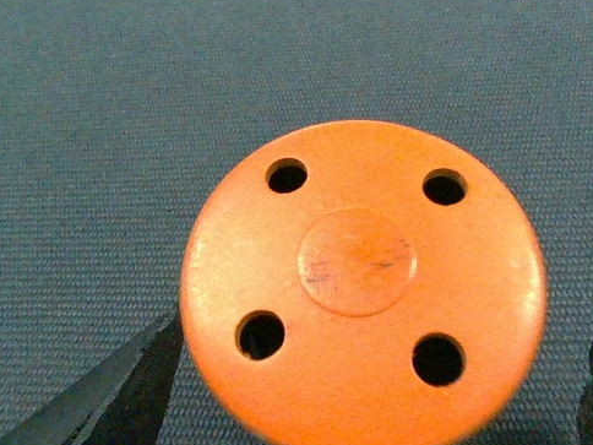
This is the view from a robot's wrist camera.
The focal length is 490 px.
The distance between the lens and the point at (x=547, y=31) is 18.9 centimetres.
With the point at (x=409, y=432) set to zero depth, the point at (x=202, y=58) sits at 14.1 centimetres.
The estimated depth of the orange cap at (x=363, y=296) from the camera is 6.7 centimetres.
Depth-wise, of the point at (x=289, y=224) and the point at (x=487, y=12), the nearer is the point at (x=289, y=224).
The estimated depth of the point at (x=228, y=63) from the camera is 20.1 centimetres.
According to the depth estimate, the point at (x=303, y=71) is 19.3 centimetres from the camera.
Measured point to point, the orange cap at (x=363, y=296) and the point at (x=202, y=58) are 16.5 centimetres apart.
